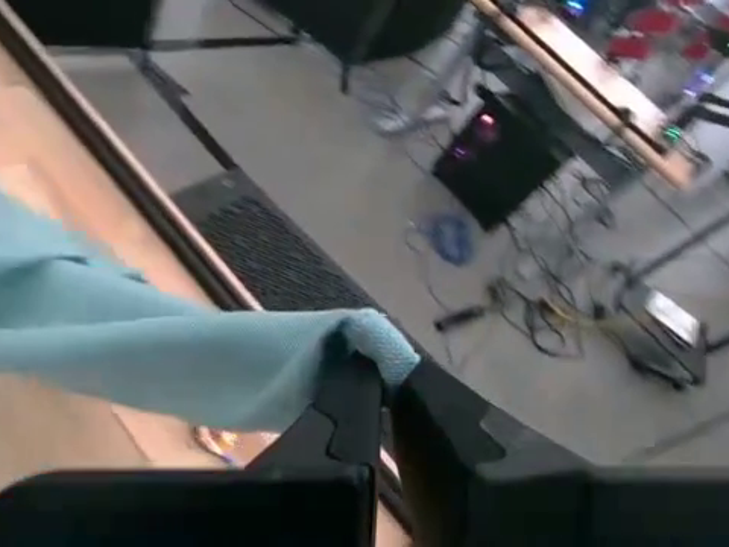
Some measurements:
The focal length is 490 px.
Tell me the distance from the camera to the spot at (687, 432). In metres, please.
2.49 m, roughly.

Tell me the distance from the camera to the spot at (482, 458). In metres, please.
0.06 m, roughly.

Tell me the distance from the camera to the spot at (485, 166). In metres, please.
2.55 m, roughly.

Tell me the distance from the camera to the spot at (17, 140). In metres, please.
0.48 m, roughly.

